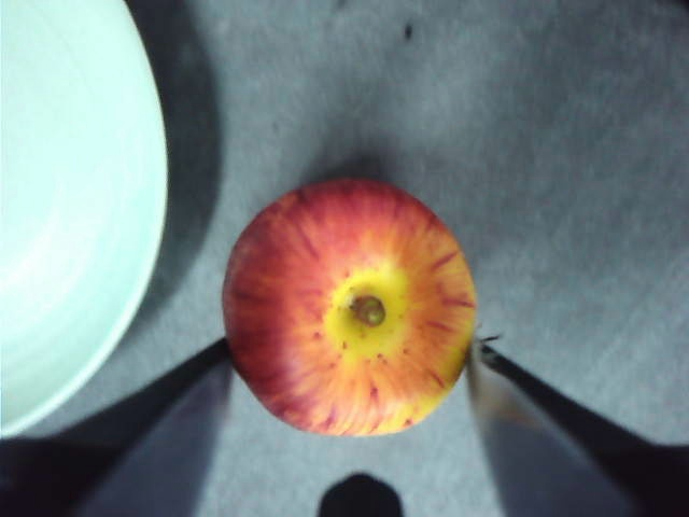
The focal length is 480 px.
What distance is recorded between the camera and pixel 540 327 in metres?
0.185

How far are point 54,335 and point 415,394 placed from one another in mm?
130

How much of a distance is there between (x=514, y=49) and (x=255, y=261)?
0.121 metres

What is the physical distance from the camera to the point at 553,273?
0.182 metres

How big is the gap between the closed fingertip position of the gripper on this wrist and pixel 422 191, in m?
0.070

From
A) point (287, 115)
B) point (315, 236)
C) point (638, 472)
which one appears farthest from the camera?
point (287, 115)

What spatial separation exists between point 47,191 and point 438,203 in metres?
0.137

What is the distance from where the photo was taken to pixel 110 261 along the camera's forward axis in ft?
0.540

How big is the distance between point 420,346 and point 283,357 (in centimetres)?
3.2

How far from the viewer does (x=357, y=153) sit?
173mm

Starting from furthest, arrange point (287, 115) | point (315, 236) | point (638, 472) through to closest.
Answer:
1. point (287, 115)
2. point (315, 236)
3. point (638, 472)

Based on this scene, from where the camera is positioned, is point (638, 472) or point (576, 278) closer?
point (638, 472)

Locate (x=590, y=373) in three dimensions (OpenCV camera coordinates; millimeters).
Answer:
(92, 45, 188)

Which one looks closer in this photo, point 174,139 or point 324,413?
point 324,413

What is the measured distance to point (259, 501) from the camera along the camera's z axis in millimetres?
192

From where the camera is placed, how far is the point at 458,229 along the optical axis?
0.179m

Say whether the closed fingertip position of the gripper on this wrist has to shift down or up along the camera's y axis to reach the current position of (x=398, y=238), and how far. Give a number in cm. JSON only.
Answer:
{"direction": "up", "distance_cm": 3.0}

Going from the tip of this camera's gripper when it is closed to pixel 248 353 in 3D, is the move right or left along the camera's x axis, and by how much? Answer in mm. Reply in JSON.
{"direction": "left", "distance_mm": 24}

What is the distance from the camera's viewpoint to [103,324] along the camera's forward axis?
0.160 metres

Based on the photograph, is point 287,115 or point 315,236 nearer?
point 315,236

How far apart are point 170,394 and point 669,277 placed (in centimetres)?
17.9

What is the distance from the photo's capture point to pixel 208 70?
16.8 cm

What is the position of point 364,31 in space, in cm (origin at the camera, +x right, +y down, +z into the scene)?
(0.4, -7.7, 16.7)

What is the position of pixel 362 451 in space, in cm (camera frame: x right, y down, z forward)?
(0.4, 7.6, 19.1)

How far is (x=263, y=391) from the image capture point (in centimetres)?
11.5

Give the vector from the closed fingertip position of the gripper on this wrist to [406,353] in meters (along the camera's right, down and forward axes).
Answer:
(0.013, -0.003, -0.019)

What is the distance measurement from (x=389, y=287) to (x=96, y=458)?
6.7cm
